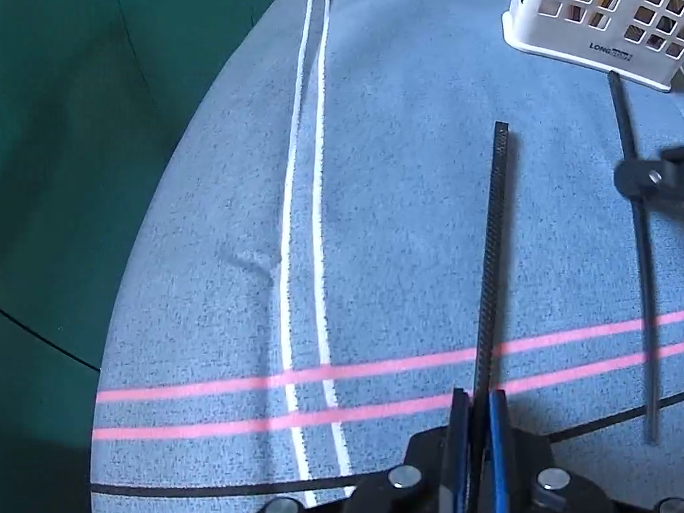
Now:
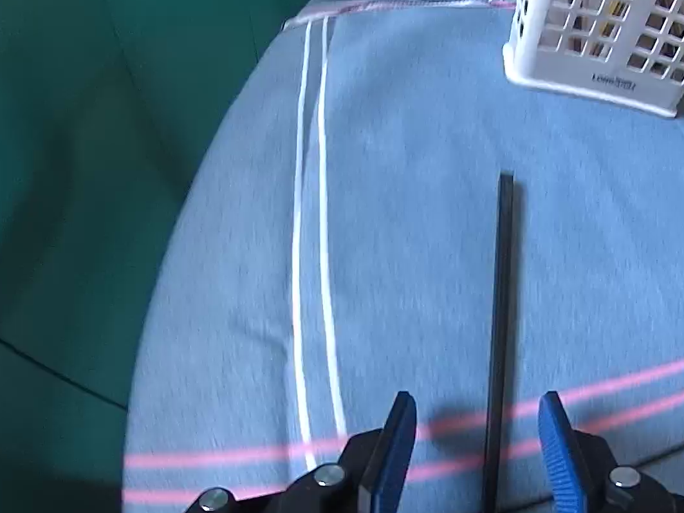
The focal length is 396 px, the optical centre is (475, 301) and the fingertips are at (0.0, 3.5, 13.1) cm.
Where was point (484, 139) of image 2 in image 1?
[482, 94]
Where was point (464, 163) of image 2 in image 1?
[462, 114]
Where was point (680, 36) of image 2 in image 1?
[677, 11]
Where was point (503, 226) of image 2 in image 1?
[497, 171]
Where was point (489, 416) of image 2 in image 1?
[479, 350]
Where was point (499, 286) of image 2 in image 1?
[492, 225]
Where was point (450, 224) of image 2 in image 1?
[445, 166]
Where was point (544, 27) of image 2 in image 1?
out of view
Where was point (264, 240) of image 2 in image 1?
[257, 174]
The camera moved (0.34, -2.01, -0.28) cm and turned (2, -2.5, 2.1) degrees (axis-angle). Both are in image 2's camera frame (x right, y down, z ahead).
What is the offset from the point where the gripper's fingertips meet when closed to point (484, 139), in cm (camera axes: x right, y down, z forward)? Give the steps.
In image 1: (482, 94)
Lens distortion: too large to triangulate
Depth ≈ 21.1 cm
Right of the camera ≈ 0.5 cm
Down from the camera ≈ -9.2 cm
From the fingertips = (right, down, depth) − fingertips = (0.5, -9.2, 21.1) − (0.0, 3.5, 13.1) = (0.5, -12.7, 8.0) cm
Would the fingertips close on that exact spot? no
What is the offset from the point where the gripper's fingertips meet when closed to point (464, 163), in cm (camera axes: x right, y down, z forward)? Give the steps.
In image 1: (462, 114)
Lens distortion: too large to triangulate
Depth ≈ 20.0 cm
Right of the camera ≈ -0.6 cm
Down from the camera ≈ -7.2 cm
From the fingertips = (right, down, depth) − fingertips = (-0.6, -7.2, 20.0) − (0.0, 3.5, 13.1) = (-0.6, -10.7, 6.9) cm
Would the fingertips close on that exact spot? no
